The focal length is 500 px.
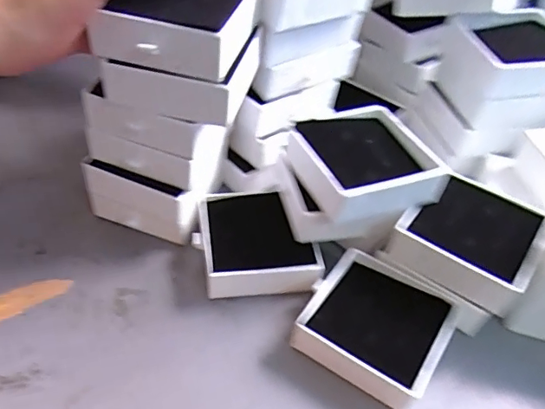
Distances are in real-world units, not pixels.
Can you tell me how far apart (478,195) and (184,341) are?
0.818 feet

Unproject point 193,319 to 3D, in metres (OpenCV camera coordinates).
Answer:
(-0.060, 0.088, 0.370)

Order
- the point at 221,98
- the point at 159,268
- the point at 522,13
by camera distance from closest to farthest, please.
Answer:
the point at 221,98 < the point at 159,268 < the point at 522,13

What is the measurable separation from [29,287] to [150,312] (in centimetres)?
10.2

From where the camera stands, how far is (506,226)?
38.0 cm

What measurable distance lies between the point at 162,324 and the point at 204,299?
0.04m

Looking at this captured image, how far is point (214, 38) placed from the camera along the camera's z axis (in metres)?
0.28

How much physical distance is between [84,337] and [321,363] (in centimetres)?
17.5

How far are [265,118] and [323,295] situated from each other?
15.4 centimetres

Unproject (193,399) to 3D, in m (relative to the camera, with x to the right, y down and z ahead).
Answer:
(-0.053, 0.132, 0.324)

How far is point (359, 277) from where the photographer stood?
0.39 meters

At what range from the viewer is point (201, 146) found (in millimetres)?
363

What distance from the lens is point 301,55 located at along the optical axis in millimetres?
404

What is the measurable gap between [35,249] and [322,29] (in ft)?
0.96

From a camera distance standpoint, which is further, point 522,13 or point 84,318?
point 522,13

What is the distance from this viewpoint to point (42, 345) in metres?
0.34

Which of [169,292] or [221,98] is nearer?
[221,98]

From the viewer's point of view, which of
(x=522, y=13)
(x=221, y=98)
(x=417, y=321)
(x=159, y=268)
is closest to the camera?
(x=221, y=98)

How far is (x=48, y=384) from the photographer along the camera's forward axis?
1.062 ft

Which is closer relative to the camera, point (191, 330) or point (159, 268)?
point (191, 330)

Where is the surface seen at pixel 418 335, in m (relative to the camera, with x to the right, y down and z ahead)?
(0.100, 0.091, 0.347)

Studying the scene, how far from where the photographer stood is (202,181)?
39.7 cm

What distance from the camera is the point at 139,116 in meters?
0.33
